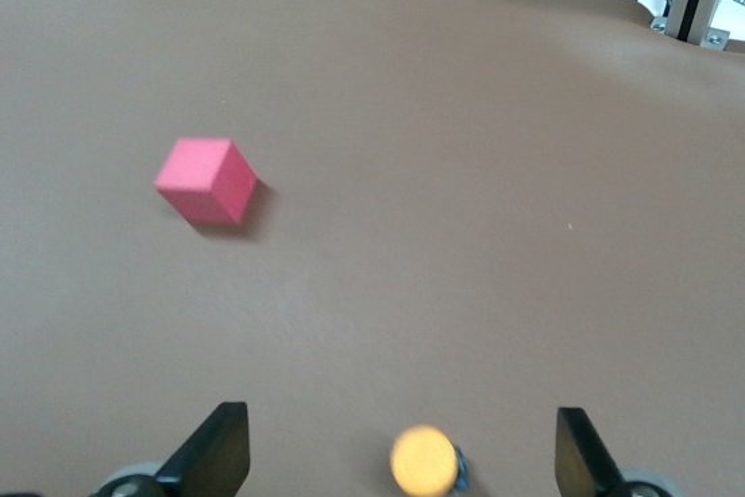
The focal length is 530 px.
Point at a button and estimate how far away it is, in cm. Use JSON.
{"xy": [424, 462], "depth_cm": 30.3}
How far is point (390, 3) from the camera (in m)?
0.67
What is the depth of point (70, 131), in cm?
63.5
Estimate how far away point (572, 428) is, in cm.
13.5
